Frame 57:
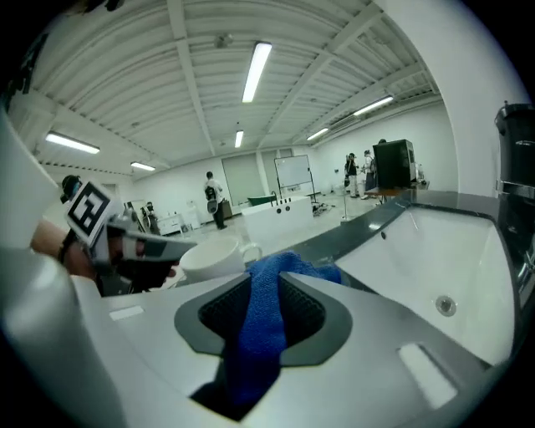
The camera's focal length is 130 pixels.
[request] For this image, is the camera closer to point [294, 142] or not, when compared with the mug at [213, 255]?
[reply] no
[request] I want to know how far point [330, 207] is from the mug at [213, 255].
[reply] 3.89 meters
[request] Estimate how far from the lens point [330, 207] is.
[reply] 3.51 meters
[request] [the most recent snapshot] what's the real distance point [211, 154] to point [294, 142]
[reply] 3.54 meters
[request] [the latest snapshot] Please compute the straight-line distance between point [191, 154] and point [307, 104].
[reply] 4.21 meters
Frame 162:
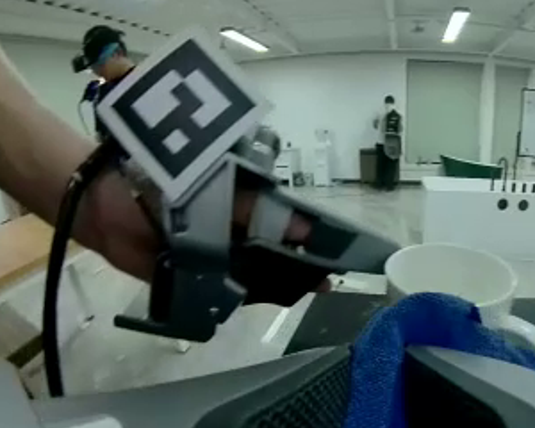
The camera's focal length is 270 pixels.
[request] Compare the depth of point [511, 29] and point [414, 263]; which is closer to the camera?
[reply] point [414, 263]
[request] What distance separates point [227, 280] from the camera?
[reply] 0.15 meters
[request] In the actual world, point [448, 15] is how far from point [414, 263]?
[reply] 4.50 meters
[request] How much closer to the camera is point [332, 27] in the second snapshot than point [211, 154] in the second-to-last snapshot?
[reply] 0.65 meters
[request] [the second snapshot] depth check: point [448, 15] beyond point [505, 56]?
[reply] no
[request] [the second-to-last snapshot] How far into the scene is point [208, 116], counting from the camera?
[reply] 2.41 meters
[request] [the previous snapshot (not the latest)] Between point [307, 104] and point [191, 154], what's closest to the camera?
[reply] point [307, 104]
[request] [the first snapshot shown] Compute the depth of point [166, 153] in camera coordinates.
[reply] 3.25 meters
